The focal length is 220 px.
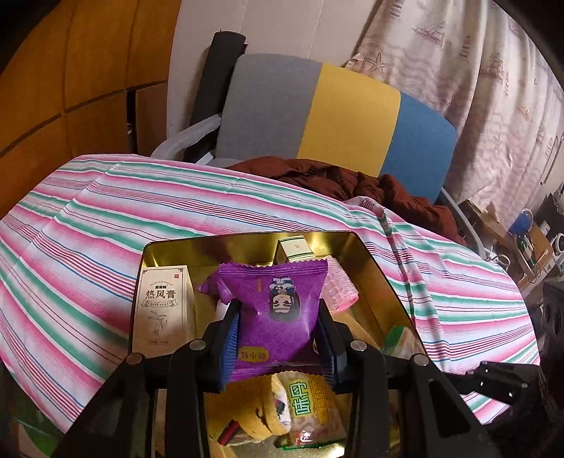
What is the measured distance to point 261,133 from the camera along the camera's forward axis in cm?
85.0

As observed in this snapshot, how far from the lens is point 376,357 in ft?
0.221

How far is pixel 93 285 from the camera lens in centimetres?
20.6

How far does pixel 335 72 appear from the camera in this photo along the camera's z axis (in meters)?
0.677

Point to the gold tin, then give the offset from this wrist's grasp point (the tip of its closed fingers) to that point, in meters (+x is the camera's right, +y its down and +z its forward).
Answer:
(371, 263), offset (0.120, -0.013, 0.127)

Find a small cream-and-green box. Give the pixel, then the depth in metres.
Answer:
[294,248], 0.219 metres

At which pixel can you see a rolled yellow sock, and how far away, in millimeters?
[268, 412], 115 millimeters

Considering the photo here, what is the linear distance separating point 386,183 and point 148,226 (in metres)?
0.803

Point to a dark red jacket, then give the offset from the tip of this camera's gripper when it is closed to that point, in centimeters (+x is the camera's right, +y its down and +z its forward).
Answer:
[353,180], offset (29.9, -29.7, 66.2)

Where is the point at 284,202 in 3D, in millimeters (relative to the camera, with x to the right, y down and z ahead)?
(15, -82, 401)

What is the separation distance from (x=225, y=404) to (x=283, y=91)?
0.987 m

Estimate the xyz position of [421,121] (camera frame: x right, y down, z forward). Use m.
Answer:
(0.662, -0.578, 0.711)

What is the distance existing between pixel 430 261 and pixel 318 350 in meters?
0.424

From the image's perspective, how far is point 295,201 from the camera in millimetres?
410

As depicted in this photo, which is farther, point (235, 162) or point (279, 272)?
point (235, 162)

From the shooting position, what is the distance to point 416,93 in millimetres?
746

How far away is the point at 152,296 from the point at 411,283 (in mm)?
368

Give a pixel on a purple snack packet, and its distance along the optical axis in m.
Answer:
(279,317), 0.096 m

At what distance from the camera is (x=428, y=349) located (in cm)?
23.2

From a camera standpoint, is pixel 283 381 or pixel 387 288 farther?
pixel 387 288

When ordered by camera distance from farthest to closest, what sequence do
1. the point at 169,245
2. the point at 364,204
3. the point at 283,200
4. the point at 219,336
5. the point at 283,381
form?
the point at 364,204 → the point at 283,200 → the point at 169,245 → the point at 283,381 → the point at 219,336

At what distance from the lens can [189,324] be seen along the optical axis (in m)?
0.170
